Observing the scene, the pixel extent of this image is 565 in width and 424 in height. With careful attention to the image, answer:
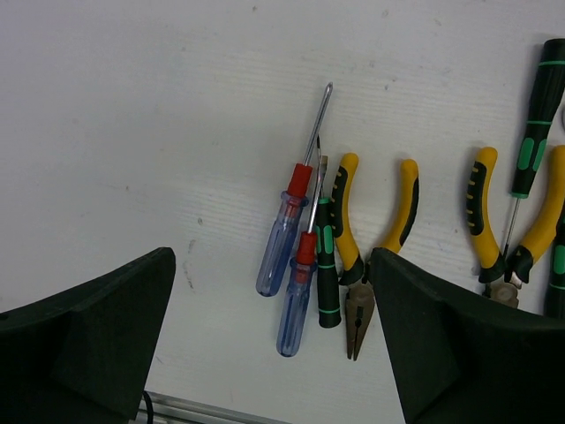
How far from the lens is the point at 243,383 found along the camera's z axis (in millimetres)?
292

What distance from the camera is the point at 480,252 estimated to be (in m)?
0.232

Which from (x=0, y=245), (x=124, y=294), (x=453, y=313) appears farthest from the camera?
(x=0, y=245)

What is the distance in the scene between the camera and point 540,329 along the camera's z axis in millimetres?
54

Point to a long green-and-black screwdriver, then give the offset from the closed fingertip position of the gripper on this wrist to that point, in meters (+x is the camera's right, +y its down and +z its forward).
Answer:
(539, 107), offset (0.161, -0.083, 0.057)

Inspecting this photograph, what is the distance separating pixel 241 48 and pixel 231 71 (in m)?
0.016

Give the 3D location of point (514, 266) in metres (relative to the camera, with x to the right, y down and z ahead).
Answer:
(0.157, 0.034, 0.233)

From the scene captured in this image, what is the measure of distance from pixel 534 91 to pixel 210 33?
208 mm

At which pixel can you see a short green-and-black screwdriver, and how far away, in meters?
[328, 283], 0.247 meters

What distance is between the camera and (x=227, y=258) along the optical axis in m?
0.265

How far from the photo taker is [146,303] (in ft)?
0.391

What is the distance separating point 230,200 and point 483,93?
0.598ft

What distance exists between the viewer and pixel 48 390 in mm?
71

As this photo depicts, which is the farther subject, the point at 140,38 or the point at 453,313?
the point at 140,38

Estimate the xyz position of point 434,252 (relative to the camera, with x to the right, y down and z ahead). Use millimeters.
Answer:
(107, 25, 246)

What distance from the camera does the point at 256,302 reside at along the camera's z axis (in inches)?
10.69

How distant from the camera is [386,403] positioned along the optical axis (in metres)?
0.281

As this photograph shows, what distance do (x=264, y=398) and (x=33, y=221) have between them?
0.792 ft

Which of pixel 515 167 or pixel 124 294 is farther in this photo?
pixel 515 167
